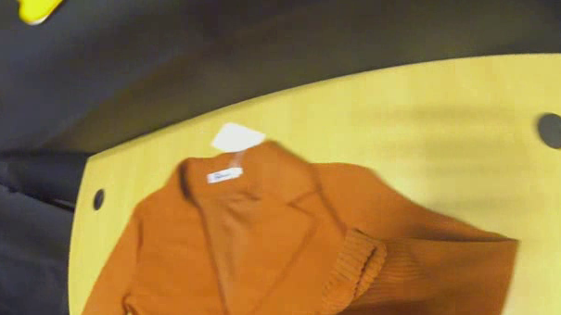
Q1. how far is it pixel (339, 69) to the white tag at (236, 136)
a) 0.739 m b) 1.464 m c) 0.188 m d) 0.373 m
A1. c

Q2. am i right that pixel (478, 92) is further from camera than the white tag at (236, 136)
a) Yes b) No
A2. b

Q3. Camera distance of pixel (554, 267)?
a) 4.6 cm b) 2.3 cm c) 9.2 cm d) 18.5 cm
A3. d

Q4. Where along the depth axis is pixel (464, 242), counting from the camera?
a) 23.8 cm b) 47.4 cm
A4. a

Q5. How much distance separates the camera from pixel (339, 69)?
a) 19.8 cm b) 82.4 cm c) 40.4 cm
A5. c

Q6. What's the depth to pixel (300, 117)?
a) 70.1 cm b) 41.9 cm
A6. b

